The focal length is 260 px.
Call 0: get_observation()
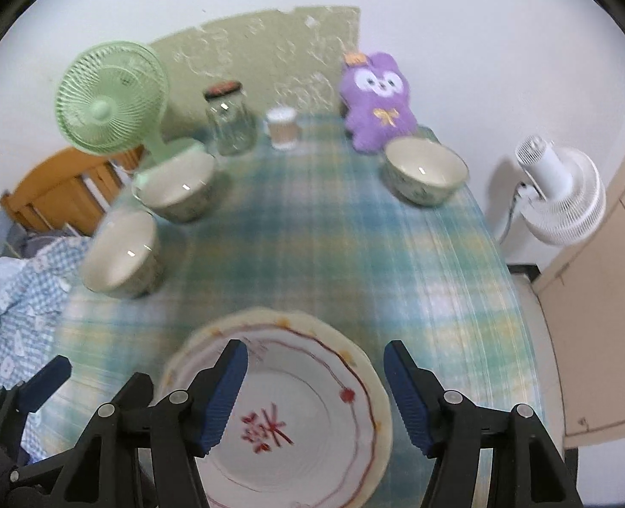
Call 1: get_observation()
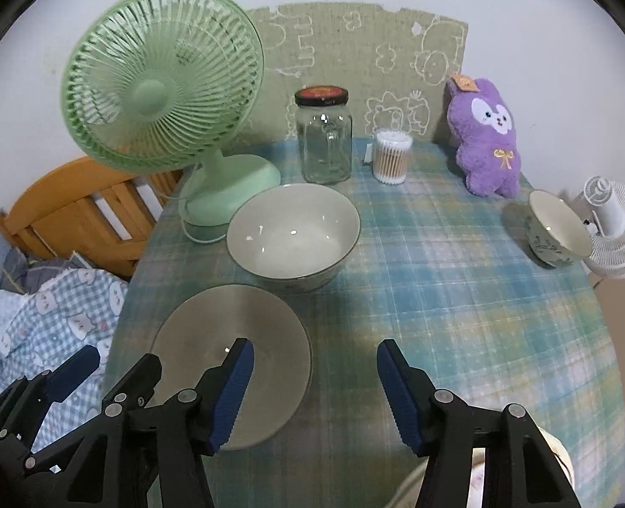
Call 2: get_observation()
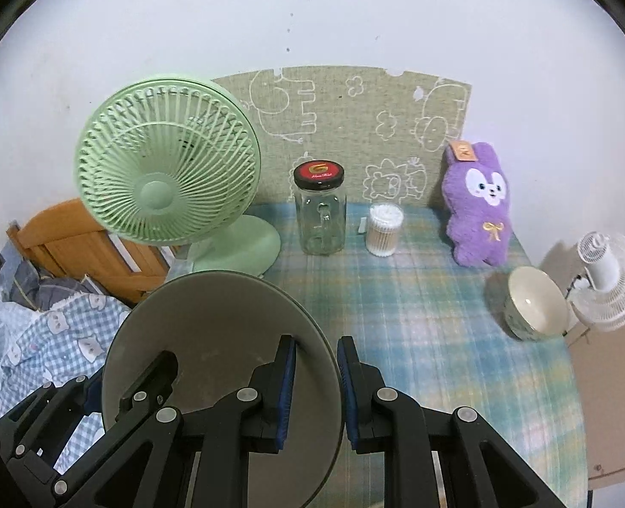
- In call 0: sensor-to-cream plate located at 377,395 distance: 0.180 meters
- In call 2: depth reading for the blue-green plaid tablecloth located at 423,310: 0.353 meters
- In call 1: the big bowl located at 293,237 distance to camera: 0.288 meters
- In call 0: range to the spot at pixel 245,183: 0.426 meters
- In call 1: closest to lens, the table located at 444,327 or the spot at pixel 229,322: the spot at pixel 229,322
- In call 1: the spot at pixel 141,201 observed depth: 0.539 meters
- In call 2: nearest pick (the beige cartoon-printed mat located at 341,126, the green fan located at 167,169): the green fan
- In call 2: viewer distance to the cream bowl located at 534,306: 0.308 meters
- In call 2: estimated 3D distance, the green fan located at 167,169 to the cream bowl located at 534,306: 0.527 meters
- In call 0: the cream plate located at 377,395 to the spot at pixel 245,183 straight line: 0.376 meters
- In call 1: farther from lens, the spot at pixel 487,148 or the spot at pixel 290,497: the spot at pixel 487,148
